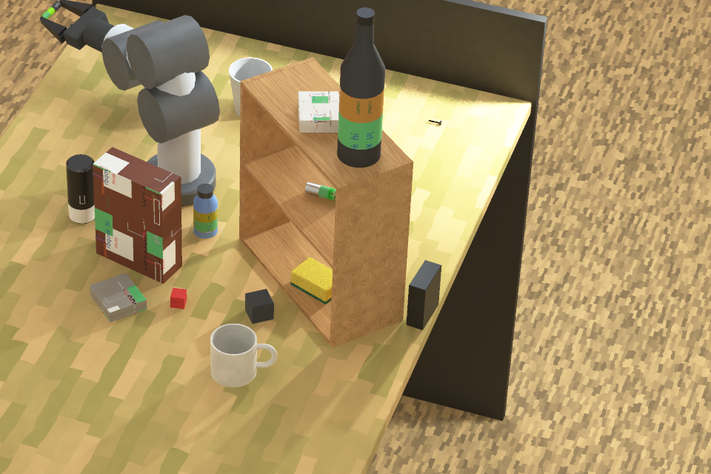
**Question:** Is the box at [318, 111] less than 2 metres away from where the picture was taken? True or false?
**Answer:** False.

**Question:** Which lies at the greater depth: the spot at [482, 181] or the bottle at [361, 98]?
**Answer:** The spot at [482, 181] is more distant.

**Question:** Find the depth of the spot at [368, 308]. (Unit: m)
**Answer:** The camera is 4.47 metres from the spot at [368, 308].

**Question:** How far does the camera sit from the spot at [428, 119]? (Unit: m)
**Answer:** 5.01 metres.

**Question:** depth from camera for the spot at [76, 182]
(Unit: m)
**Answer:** 4.65 metres, roughly.

